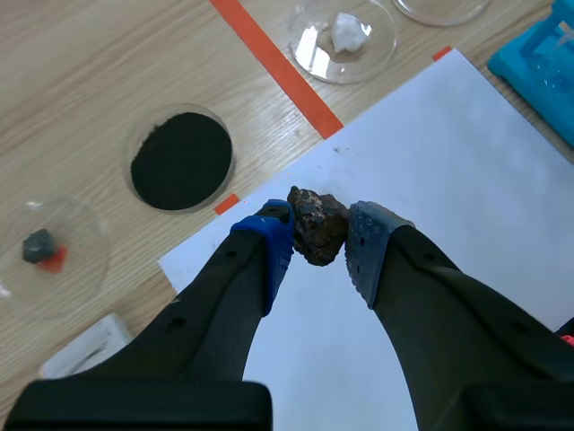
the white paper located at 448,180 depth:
269 mm
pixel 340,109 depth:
286 mm
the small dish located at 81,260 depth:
267 mm
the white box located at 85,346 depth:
239 mm
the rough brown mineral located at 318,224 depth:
143 mm
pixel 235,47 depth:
303 mm
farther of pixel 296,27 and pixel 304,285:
pixel 296,27
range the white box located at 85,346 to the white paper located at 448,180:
288 mm
